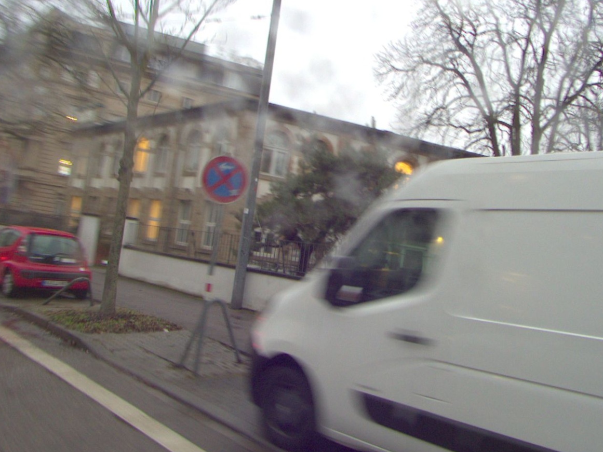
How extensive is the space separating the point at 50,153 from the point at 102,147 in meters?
13.9

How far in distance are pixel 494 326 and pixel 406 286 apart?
29.3 inches

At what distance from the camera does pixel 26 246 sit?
430 inches

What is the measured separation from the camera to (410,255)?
3.57 metres

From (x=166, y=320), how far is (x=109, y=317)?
102cm

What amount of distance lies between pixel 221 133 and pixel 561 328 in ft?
78.4

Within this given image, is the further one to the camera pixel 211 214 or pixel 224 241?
pixel 211 214

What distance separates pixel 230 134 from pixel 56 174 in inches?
1112

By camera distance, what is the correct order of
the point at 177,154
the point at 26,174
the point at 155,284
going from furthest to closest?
the point at 26,174 > the point at 177,154 > the point at 155,284

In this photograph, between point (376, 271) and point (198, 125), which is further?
point (198, 125)

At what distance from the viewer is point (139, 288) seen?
14.6m

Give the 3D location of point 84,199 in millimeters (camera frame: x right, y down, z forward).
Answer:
(-14510, -1680, 35515)

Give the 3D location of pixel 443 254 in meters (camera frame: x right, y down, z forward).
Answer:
(0.96, 0.18, 3.42)

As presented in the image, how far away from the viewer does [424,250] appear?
11.7 ft

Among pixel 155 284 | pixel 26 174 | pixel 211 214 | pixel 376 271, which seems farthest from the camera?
pixel 26 174

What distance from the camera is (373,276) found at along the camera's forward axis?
3861mm

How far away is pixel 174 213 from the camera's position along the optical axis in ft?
89.8

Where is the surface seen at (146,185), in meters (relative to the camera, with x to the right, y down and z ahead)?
(-8.79, -2.22, 29.89)

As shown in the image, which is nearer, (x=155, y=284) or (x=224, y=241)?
(x=155, y=284)

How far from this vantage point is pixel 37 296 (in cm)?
1149

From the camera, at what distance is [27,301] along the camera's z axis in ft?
34.1

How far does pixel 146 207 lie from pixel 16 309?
2059 cm

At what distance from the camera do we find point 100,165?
116 ft
